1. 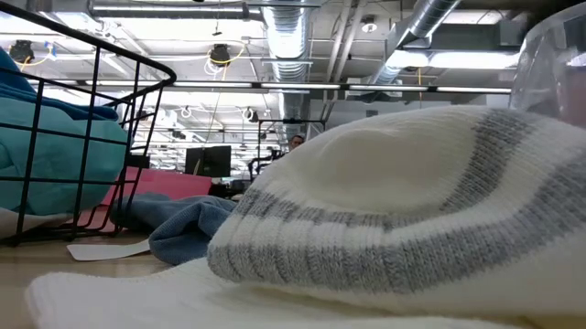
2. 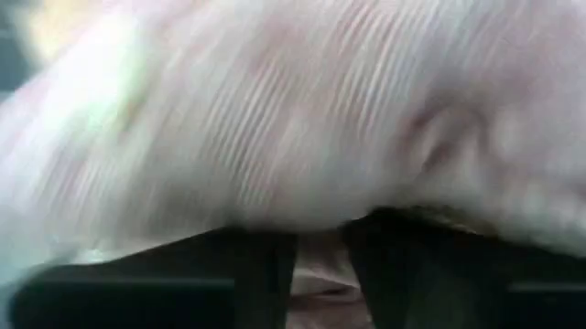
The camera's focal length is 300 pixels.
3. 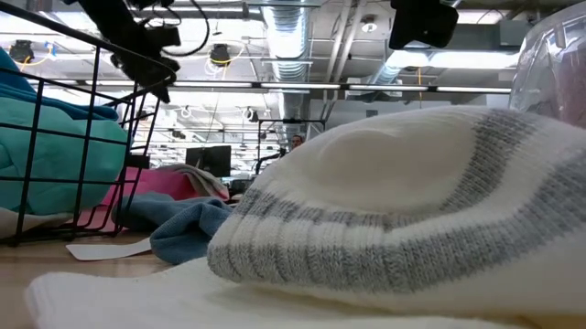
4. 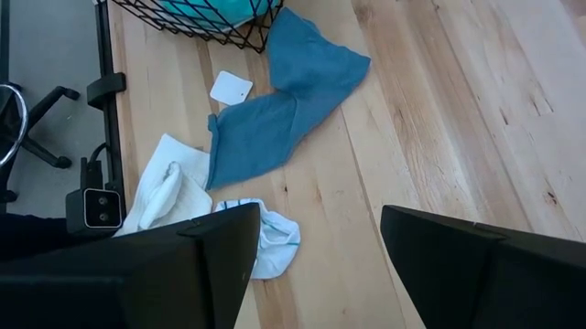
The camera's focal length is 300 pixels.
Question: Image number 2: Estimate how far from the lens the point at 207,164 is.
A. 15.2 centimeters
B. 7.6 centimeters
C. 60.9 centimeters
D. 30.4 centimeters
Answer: B

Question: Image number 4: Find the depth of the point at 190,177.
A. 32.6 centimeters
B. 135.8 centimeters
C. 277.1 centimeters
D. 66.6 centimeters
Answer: A

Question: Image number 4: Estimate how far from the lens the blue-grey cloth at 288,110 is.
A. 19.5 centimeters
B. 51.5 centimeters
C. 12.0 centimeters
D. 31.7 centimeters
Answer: D

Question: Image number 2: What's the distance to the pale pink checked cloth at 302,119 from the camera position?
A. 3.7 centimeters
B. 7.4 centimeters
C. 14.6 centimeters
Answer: B

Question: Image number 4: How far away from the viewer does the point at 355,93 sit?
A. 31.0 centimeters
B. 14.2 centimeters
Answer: A

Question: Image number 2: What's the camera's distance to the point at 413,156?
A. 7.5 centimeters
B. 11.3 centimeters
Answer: A

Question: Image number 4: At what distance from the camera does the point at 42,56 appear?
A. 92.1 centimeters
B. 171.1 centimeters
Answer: B

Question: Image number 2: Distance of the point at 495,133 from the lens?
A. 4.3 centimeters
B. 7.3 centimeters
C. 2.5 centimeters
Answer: B

